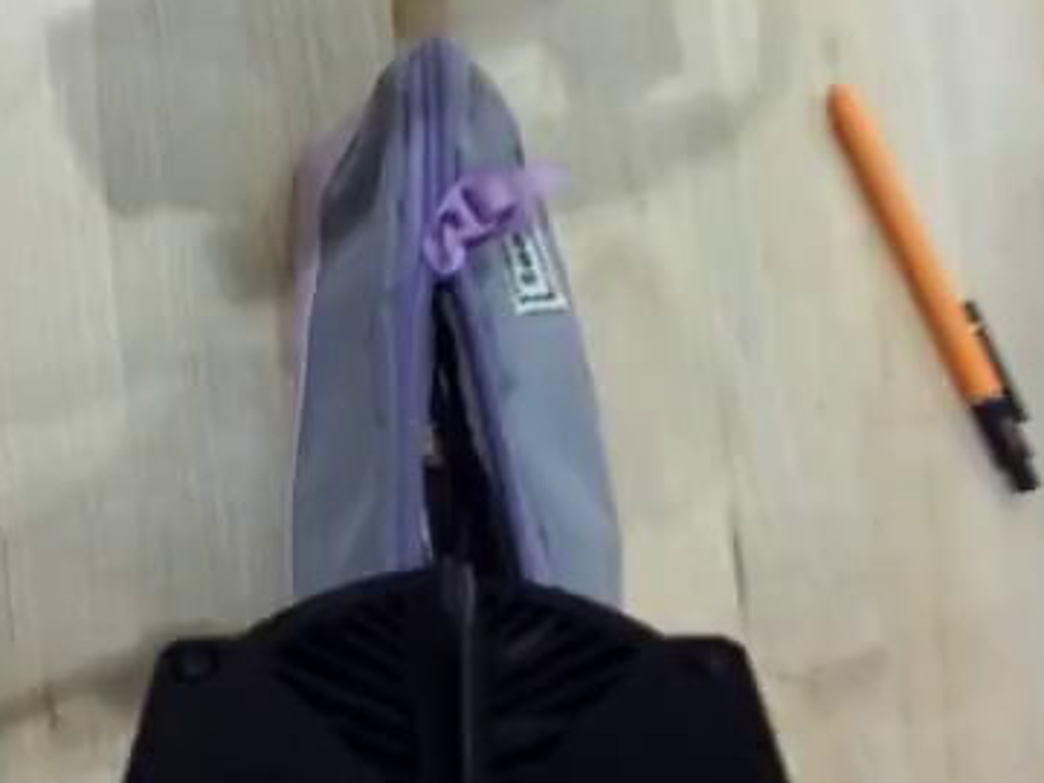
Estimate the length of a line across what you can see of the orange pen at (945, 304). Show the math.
True span ≈ 14.6 cm
Endpoints: (841, 84), (1033, 488)
Span in pixels = √((1033 - 841)² + (488 - 84)²) = 447 px
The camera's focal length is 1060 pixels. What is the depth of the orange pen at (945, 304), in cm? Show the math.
Depth = focal length · true span / span in pixels = 1060 · 14.6 / 447 = 34.6 cm
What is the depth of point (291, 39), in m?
0.328
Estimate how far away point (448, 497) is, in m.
0.230
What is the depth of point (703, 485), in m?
0.334
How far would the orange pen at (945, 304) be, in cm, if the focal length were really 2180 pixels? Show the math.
Depth = focal length · true span / span in pixels = 2180 · 14.6 / 447 = 71.2 cm
